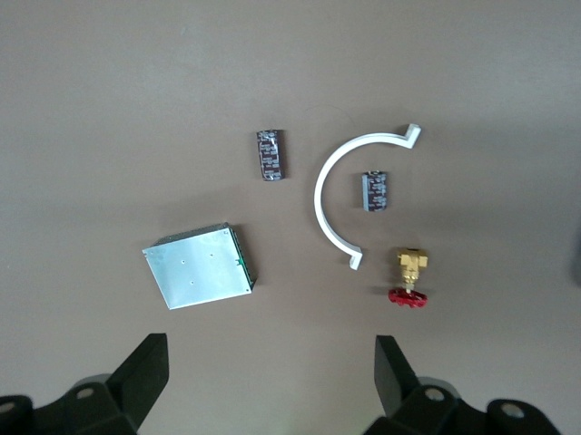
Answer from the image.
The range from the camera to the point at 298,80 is 43 cm.
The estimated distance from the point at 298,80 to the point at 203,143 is 15 cm.
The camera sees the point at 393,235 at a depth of 48 cm.
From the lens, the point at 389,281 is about 50 cm away.
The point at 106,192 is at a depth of 50 cm.
